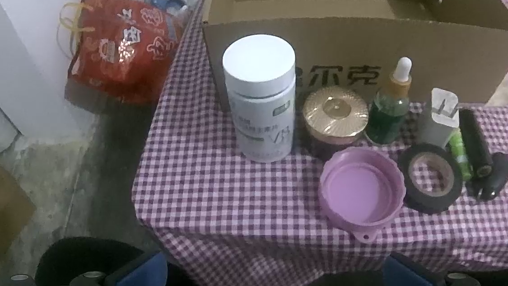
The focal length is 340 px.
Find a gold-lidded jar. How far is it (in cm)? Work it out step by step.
Location: (335, 113)
Endpoints: (306, 128), (368, 114)
Size in the image = √((368 − 306)² + (128 − 114)²) = 64 px
Actual size ≈ 5.4 cm
Distance from the camera = focal length × actual size / size in the image = 340 × 5.4 / 64 = 28.7 cm
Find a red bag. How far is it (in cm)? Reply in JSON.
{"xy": [129, 39], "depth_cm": 71.4}
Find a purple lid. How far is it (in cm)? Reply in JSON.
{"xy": [360, 182], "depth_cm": 28.8}
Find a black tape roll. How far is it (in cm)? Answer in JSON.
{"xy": [431, 202], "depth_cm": 26.8}
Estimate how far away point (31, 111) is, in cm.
79.6
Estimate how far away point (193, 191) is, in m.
0.294
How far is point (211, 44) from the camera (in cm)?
25.3
